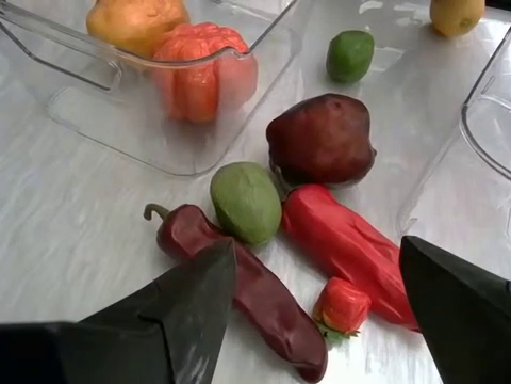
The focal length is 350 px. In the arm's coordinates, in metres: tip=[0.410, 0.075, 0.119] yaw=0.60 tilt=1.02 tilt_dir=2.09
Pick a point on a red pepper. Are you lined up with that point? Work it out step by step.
Red pepper: pixel (346, 251)
Going straight down, the gripper lands at: (282, 332)
Offset right in the picture ~ 0.039 m
Offset up in the picture ~ 0.050 m
Picture right, in the arm's axes = (cos(yaw), sin(yaw)) = (cos(0.60), sin(0.60)) = (0.825, 0.565)
Picture up, in the arm's axes = (-sin(yaw), cos(yaw)) = (-0.565, 0.825)
Move = offset right * picture right + offset up * picture up = 0.039 * (0.825, 0.565) + 0.050 * (-0.565, 0.825) = (0.004, 0.063) m
New position = tip + move = (0.410, 0.075) + (0.004, 0.063) = (0.414, 0.138) m
Distance to move = sqrt(0.004**2 + 0.063**2) = 0.063 m
Lined up (within 0.02 m)? 0.063 >= 0.02, so no
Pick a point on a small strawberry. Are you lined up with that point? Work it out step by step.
Small strawberry: pixel (343, 307)
Going straight down, the gripper lands at: (282, 332)
Offset right in the picture ~ 0.035 m
Offset up in the picture ~ 0.016 m
Picture right, in the arm's axes = (cos(yaw), sin(yaw)) = (cos(0.60), sin(0.60)) = (0.825, 0.565)
Picture up, in the arm's axes = (-sin(yaw), cos(yaw)) = (-0.565, 0.825)
Move = offset right * picture right + offset up * picture up = 0.035 * (0.825, 0.565) + 0.016 * (-0.565, 0.825) = (0.020, 0.033) m
New position = tip + move = (0.410, 0.075) + (0.020, 0.033) = (0.430, 0.108) m
Distance to move = sqrt(0.020**2 + 0.033**2) = 0.039 m
Lined up (within 0.02 m)? 0.039 >= 0.02, so no
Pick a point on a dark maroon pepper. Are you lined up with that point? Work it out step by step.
Dark maroon pepper: pixel (245, 290)
Going straight down, the gripper lands at: (282, 332)
Offset right in the picture ~ -0.021 m
Offset up in the picture ~ 0.018 m
Picture right, in the arm's axes = (cos(yaw), sin(yaw)) = (cos(0.60), sin(0.60)) = (0.825, 0.565)
Picture up, in the arm's axes = (-sin(yaw), cos(yaw)) = (-0.565, 0.825)
Move = offset right * picture right + offset up * picture up = -0.021 * (0.825, 0.565) + 0.018 * (-0.565, 0.825) = (-0.027, 0.003) m
New position = tip + move = (0.410, 0.075) + (-0.027, 0.003) = (0.383, 0.078) m
Distance to move = sqrt((-0.027)**2 + 0.003**2) = 0.027 m
Lined up (within 0.02 m)? 0.027 >= 0.02, so no
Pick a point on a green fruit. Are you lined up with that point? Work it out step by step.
Green fruit: pixel (245, 203)
Going straight down, the gripper lands at: (282, 332)
Offset right in the picture ~ -0.024 m
Offset up in the picture ~ 0.069 m
Picture right, in the arm's axes = (cos(yaw), sin(yaw)) = (cos(0.60), sin(0.60)) = (0.825, 0.565)
Picture up, in the arm's axes = (-sin(yaw), cos(yaw)) = (-0.565, 0.825)
Move = offset right * picture right + offset up * picture up = -0.024 * (0.825, 0.565) + 0.069 * (-0.565, 0.825) = (-0.059, 0.043) m
New position = tip + move = (0.410, 0.075) + (-0.059, 0.043) = (0.351, 0.118) m
Distance to move = sqrt((-0.059)**2 + 0.043**2) = 0.073 m
Lined up (within 0.02 m)? 0.073 >= 0.02, so no
